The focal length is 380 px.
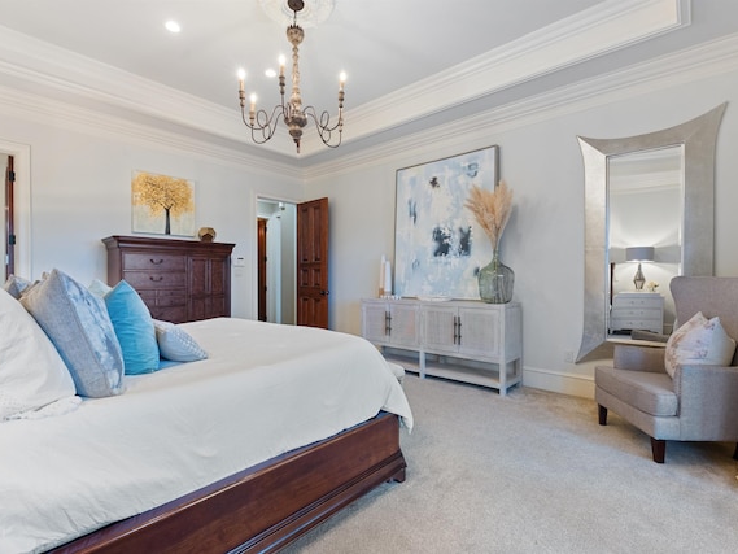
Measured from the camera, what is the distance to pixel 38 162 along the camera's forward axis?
3.33 meters

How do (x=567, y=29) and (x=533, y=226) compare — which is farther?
(x=533, y=226)

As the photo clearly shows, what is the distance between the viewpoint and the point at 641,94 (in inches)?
122

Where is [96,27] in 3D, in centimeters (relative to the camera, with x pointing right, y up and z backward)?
(-204, 186, -277)

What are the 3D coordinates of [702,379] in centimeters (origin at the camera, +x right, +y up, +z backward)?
(184, -57, -213)

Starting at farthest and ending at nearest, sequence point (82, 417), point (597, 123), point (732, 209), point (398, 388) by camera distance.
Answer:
point (597, 123), point (732, 209), point (398, 388), point (82, 417)

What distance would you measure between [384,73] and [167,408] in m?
3.36

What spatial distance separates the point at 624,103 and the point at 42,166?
5120 millimetres

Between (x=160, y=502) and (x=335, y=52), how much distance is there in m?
3.26

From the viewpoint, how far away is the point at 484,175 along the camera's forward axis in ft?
12.8

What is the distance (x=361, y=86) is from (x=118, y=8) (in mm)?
2016

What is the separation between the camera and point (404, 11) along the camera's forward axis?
265cm

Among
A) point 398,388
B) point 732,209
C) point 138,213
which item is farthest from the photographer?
point 138,213

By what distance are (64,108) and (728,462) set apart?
566 cm

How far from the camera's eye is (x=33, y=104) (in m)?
3.26

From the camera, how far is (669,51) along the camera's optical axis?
2.83m

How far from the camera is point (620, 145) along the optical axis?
10.4 ft

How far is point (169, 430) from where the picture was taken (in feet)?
3.72

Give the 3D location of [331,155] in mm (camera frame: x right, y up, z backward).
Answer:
(-505, 1614, -4977)

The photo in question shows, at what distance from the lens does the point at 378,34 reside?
291 centimetres

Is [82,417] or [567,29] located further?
[567,29]

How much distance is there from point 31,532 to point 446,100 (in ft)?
12.7
